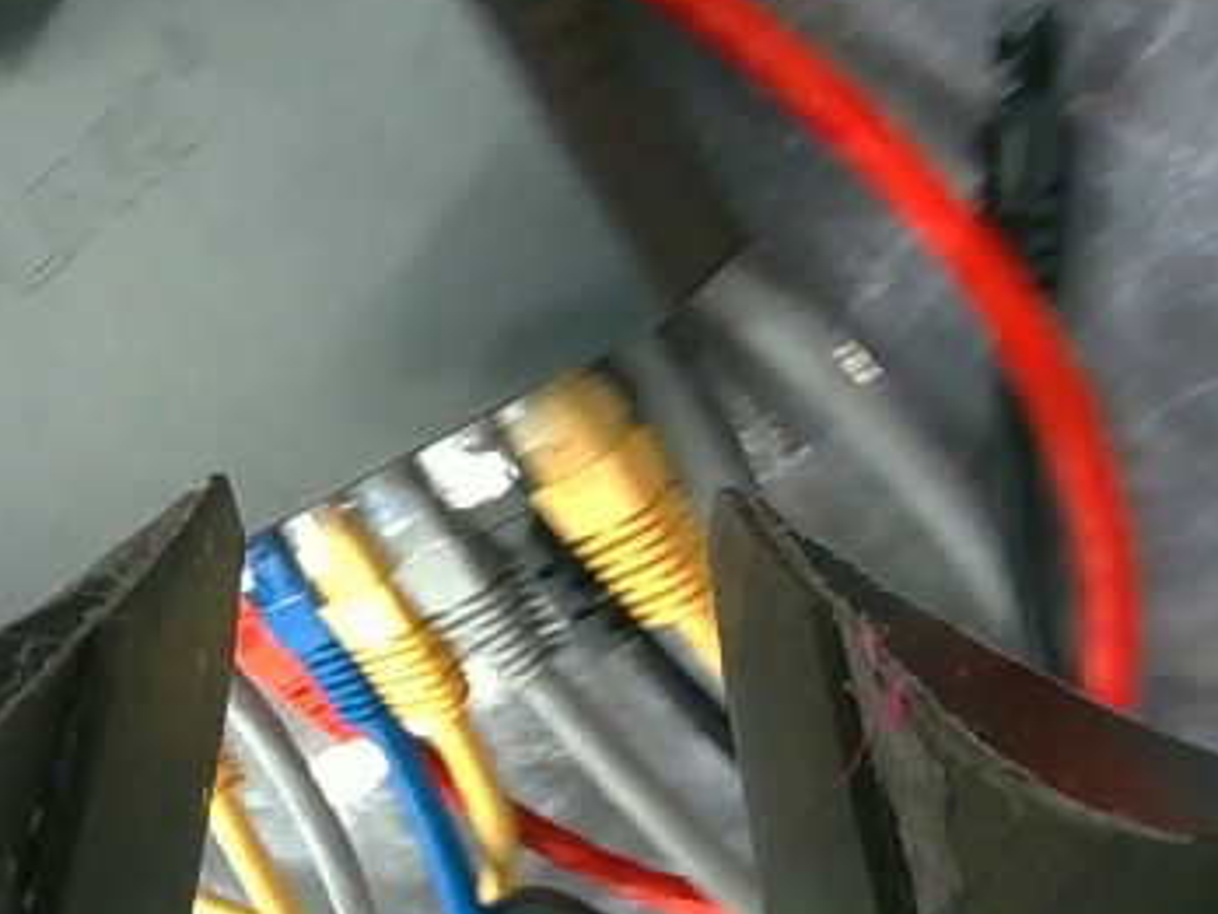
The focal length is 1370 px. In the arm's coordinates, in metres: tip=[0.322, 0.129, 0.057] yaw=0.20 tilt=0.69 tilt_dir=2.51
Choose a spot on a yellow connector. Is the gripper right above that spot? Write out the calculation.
Yellow connector: pixel (603, 481)
Going straight down, the gripper lands at: (547, 467)
Error right in the picture ≈ 0.007 m
Error up in the picture ≈ -0.001 m
Picture right, in the arm's axes = (cos(yaw), sin(yaw)) = (cos(0.20), sin(0.20)) = (0.980, 0.199)
Picture up, in the arm's axes = (-sin(yaw), cos(yaw)) = (-0.199, 0.980)
Move = error right × picture right + error up × picture up = 0.007 × (0.980, 0.199) + (-0.001) × (-0.199, 0.980) = (0.007, 0.000) m
Target = tip + move = (0.322, 0.129) + (0.007, 0.000) = (0.329, 0.129) m
Length of the move = √(0.007² + 0.000²) = 0.007 m
Lined up (within 0.02 m)? 0.007 < 0.02, so yes
